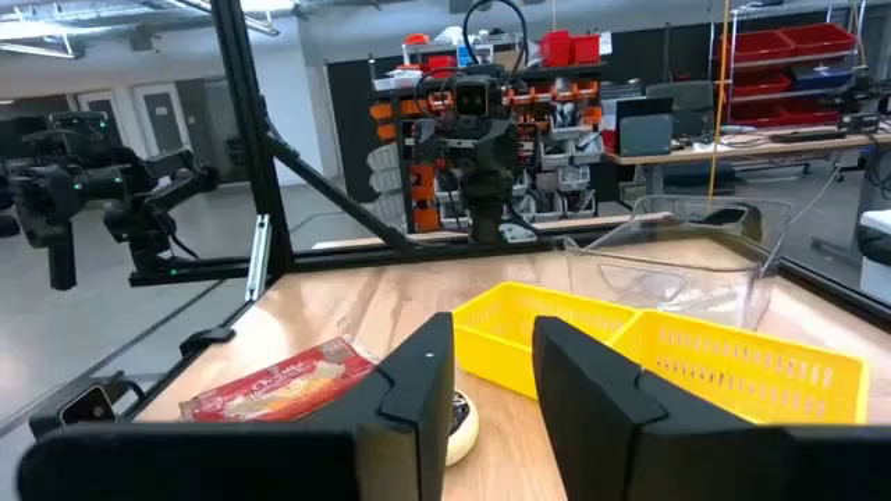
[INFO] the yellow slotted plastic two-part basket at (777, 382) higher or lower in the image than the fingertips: lower
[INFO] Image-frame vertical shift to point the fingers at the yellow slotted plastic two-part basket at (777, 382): down
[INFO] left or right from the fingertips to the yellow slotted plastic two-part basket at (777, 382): right
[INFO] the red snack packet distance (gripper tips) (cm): 35.8
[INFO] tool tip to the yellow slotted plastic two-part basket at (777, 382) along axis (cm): 17.6
